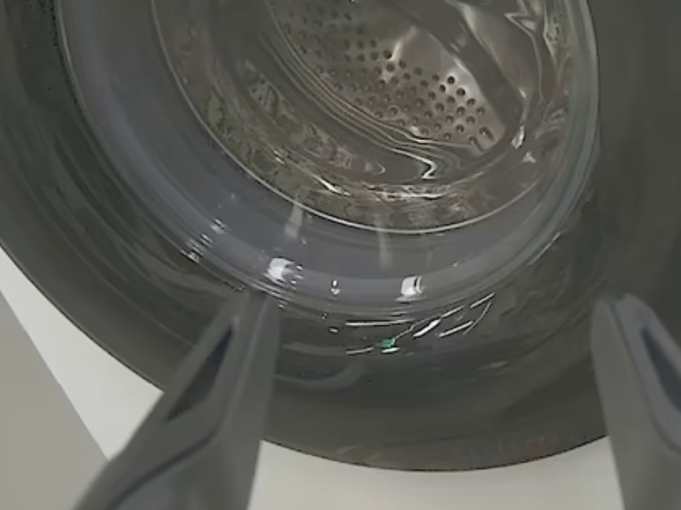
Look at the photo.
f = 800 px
Input: From the camera, how far is the spot at (x=307, y=260)? Answer in centimetres.
Output: 49.9
Input: what is distance between the spot at (x=483, y=202) and the spot at (x=73, y=268)
Answer in centimetres.
Output: 24.9
Input: The spot at (x=244, y=43) is how far from the spot at (x=403, y=246)? Answer in centimetres.
Output: 15.0
Input: Give me the range from the camera to the spot at (x=73, y=268). Answer in centimetres.
Output: 49.8
Input: Give me the depth of the spot at (x=363, y=327). Answer in centimetres.
Output: 47.6
